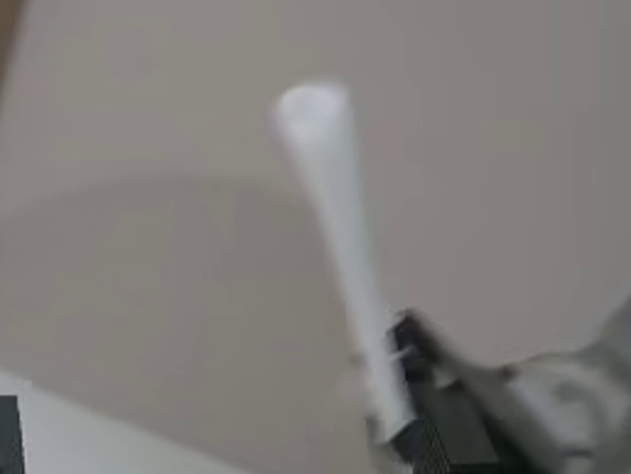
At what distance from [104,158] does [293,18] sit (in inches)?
7.57

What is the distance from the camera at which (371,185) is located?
30.07 inches

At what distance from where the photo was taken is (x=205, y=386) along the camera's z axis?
817mm

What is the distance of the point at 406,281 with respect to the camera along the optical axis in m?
0.78

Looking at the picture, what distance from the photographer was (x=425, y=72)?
29.19 inches

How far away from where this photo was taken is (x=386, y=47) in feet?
2.43

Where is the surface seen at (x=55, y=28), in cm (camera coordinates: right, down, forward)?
(-21.3, -17.1, 76.9)

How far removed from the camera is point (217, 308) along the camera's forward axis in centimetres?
80.0

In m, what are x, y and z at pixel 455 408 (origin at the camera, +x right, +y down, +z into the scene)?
(0.025, 0.031, 0.182)

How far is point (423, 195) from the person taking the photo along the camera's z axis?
2.493 ft

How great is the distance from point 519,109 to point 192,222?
0.27m

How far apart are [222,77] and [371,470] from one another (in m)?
0.34

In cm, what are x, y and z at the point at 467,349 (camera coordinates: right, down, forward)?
(11.7, 8.8, 78.0)

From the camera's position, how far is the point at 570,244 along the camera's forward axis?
75.4 centimetres

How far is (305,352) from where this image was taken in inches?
31.43

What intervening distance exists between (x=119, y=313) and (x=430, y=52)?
0.33 meters

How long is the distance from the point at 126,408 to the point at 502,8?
44.8 cm
